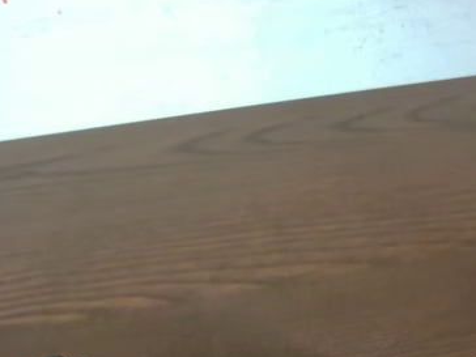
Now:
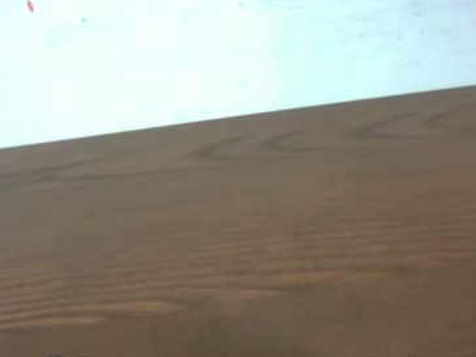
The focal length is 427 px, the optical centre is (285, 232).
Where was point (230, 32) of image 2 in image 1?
[211, 24]
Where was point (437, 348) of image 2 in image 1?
[418, 338]
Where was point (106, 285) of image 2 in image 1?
[87, 282]
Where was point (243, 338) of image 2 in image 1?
[226, 332]
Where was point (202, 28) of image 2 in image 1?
[181, 20]
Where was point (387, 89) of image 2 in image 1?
[369, 82]
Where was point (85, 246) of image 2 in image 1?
[65, 243]
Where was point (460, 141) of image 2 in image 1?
[441, 134]
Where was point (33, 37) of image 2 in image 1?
[7, 29]
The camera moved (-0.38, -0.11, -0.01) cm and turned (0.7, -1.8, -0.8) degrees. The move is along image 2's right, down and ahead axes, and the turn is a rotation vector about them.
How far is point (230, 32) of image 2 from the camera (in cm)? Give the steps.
In image 1: (211, 24)
Lens distortion: small
Without the rotation = (211, 24) rotated by (-0.7, 1.8, 0.8) degrees = (228, 30)
Parallax in x = 228 − 230 = -2 px, too small to triangulate
Estimated depth ≈ 54.5 cm
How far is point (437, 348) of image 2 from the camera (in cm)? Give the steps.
In image 1: (418, 338)
Lens distortion: small
Without the rotation = (418, 338) rotated by (-0.7, 1.8, 0.8) degrees = (432, 347)
Parallax in x = 432 − 437 = -5 px, too small to triangulate
Estimated depth ≈ 28.2 cm
